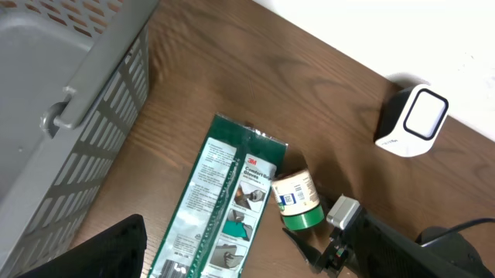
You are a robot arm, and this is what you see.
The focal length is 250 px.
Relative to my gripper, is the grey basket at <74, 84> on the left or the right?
Hmm, left.
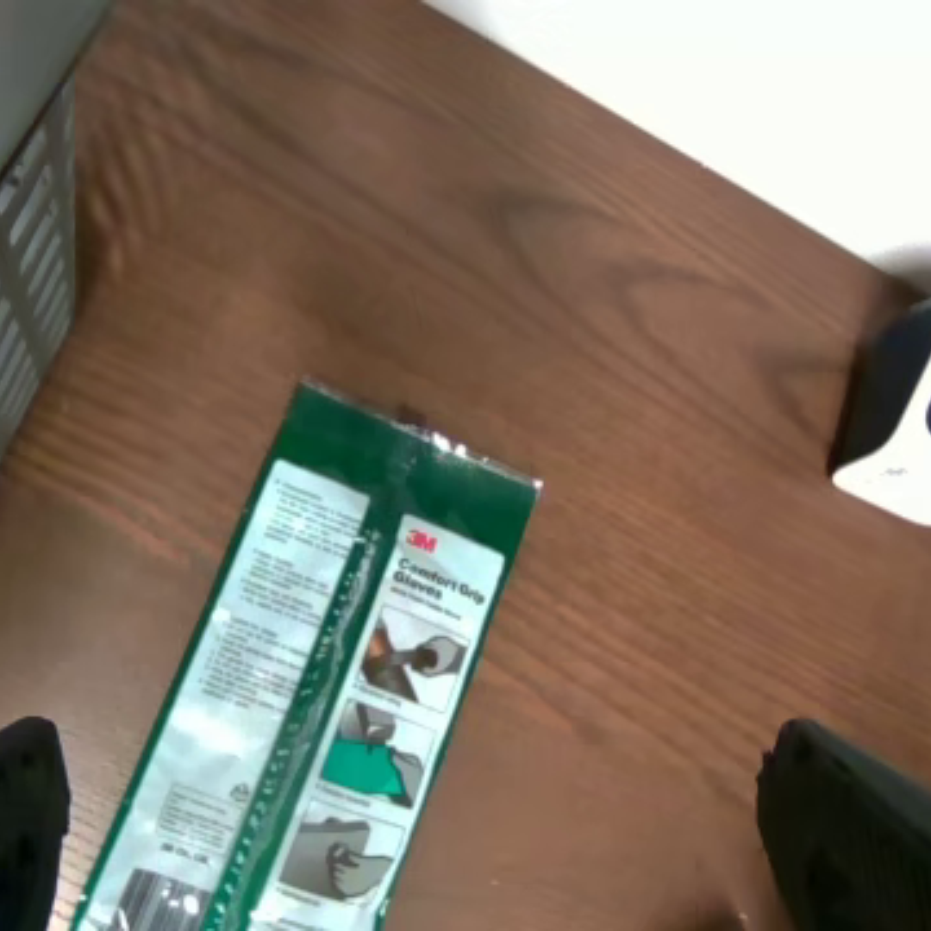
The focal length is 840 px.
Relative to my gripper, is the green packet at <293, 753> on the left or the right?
Hmm, left.
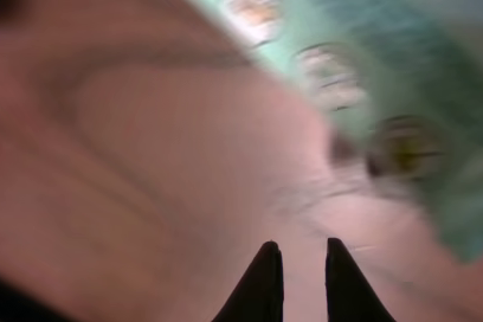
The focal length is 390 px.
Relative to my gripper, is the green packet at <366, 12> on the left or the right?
Hmm, right.
